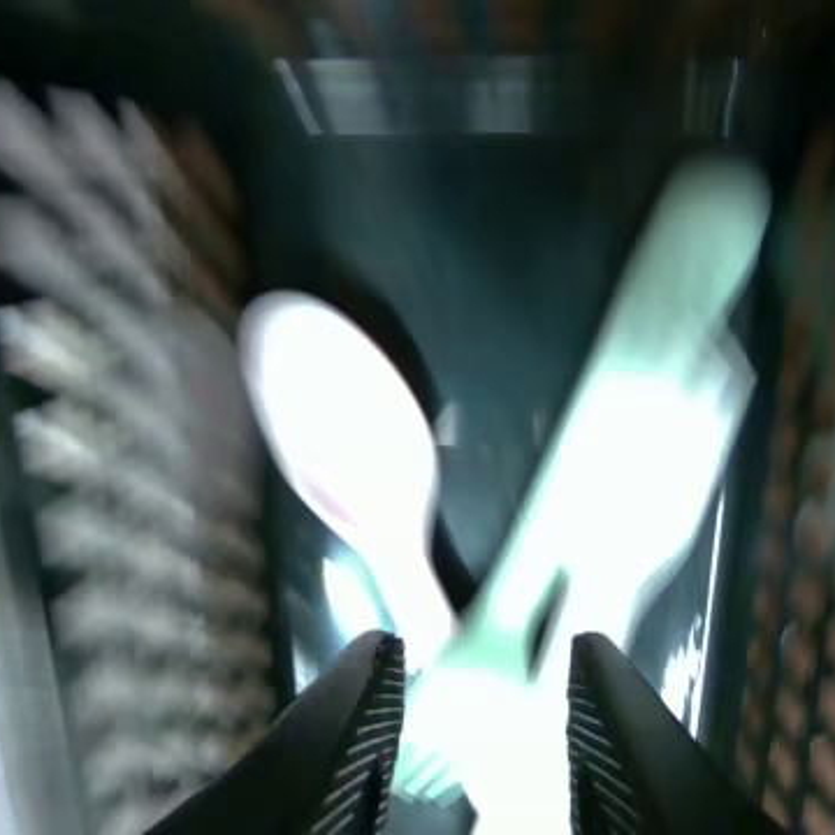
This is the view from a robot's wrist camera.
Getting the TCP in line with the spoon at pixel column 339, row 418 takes 3 cm to the left and 1 cm up.
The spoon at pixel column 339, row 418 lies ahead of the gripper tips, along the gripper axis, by 7 cm.
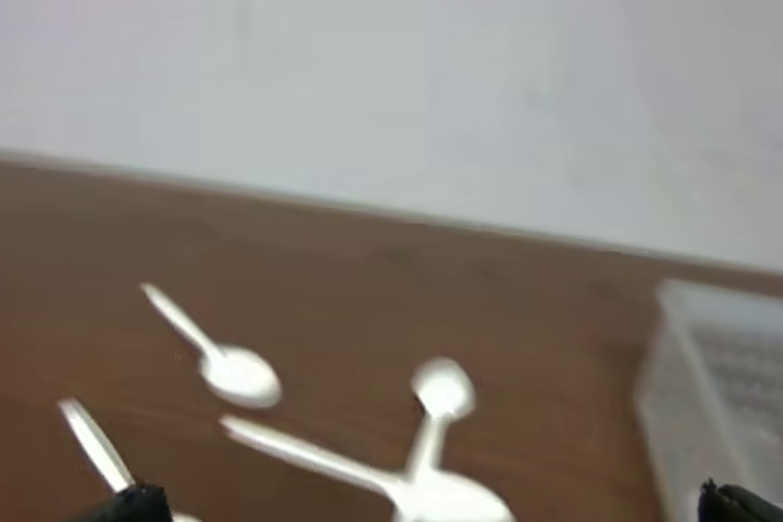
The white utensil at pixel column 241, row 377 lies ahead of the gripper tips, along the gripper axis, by 22 cm.
